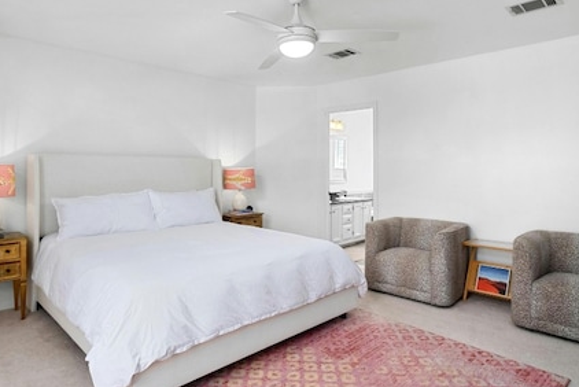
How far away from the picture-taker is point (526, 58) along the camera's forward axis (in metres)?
4.15

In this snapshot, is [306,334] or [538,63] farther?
[538,63]

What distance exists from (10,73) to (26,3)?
3.13 ft

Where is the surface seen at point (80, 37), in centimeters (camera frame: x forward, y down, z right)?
(344, -146, -197)

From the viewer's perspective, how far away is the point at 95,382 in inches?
74.4

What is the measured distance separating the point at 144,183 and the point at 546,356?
384 centimetres

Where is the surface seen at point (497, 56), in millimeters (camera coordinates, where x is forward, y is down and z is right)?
(4319, -1400, 2090)

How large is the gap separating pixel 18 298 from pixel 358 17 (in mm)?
3781

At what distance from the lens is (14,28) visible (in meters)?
3.15

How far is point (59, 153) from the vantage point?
12.0 ft

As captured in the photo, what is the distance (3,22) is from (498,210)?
5014 mm

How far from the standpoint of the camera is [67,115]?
3.75m

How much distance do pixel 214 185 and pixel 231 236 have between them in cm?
162

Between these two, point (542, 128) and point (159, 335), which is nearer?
point (159, 335)

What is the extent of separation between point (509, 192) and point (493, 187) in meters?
0.16

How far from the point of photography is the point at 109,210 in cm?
351

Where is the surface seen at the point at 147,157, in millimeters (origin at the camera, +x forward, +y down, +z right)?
(4290, -415, -1631)

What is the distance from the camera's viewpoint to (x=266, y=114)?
574cm

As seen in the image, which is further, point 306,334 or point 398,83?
point 398,83

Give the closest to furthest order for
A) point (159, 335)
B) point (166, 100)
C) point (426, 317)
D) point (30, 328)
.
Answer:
point (159, 335) → point (30, 328) → point (426, 317) → point (166, 100)

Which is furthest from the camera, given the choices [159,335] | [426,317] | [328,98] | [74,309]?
[328,98]

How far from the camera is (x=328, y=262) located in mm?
3124

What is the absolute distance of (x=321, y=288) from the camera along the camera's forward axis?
9.85 ft
